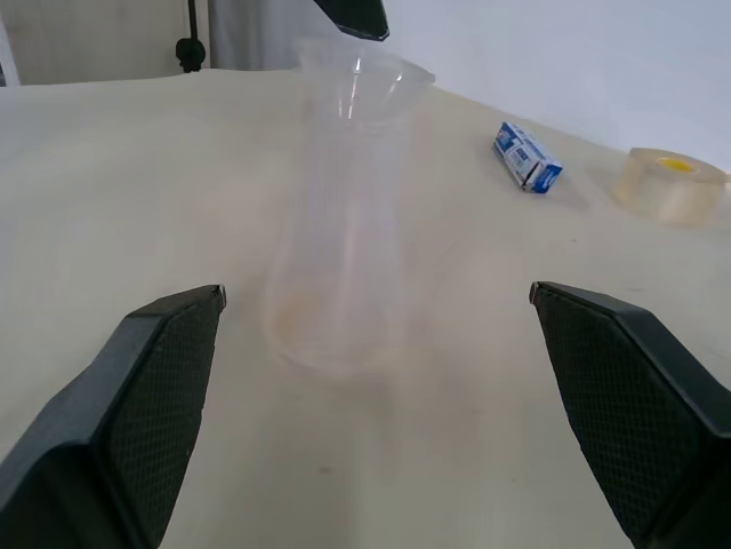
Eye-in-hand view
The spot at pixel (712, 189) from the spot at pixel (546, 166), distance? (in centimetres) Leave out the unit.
17.3
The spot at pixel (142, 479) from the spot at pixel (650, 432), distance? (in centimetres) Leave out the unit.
7.3
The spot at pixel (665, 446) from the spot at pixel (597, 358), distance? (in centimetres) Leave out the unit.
1.7
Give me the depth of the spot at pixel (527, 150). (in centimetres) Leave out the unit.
52.8
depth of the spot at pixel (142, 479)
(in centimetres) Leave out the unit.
6.3
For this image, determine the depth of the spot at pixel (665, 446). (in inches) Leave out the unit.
2.4
